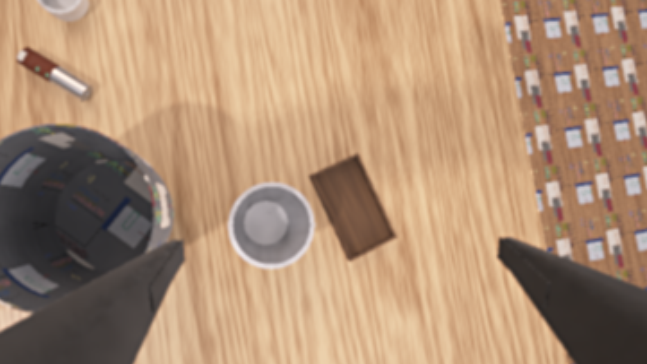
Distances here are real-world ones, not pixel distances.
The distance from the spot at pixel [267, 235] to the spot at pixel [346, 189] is 3.6 inches.
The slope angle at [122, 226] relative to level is 0°.
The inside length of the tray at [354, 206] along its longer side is 3.5 inches.
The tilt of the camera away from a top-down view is 12°.
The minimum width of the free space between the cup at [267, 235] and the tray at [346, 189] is 1.3 inches.
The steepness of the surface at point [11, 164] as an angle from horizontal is 89°.
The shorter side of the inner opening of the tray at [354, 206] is 1.9 inches.
